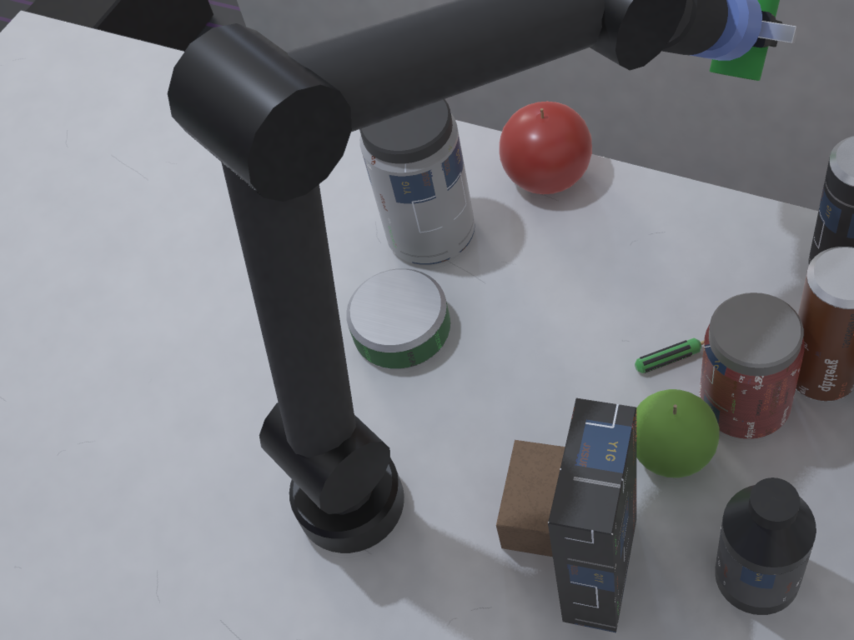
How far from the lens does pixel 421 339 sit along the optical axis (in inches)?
36.46

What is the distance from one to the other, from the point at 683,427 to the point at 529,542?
0.14m

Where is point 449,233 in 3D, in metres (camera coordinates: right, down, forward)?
(0.020, -0.074, 0.977)

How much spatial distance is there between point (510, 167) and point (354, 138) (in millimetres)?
188

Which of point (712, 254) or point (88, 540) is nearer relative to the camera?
point (88, 540)

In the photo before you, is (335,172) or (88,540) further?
(335,172)

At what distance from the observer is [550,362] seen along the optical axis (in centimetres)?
93.4

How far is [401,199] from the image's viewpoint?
0.93m

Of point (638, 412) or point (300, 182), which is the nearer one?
point (300, 182)

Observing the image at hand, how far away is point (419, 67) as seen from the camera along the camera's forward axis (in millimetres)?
599

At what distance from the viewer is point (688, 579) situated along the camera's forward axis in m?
0.81

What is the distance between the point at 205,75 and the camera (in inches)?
21.95

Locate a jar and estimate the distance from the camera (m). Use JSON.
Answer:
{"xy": [420, 183], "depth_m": 0.915}

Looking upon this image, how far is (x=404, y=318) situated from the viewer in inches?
36.92

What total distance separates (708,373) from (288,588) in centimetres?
35.1

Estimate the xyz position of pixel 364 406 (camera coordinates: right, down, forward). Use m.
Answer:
(-0.052, 0.071, 0.937)

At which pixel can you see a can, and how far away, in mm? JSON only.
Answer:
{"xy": [399, 318], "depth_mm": 939}

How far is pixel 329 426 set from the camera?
0.75 meters

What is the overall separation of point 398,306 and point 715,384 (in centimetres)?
27.0
